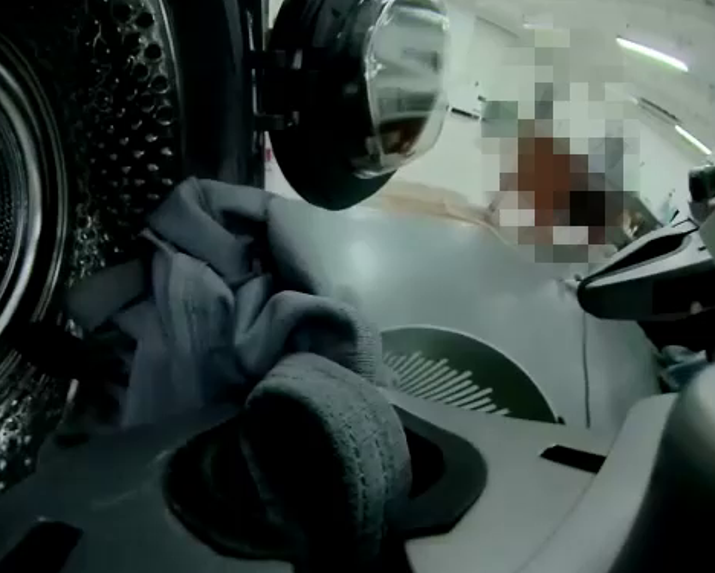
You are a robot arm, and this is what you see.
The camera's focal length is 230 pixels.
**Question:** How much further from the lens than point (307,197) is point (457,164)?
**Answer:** ~177.6 cm.

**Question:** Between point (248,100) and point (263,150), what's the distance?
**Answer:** ~7.0 cm.

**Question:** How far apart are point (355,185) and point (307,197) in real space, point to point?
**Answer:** ~10.2 cm.

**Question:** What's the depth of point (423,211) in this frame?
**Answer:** ~107.5 cm.

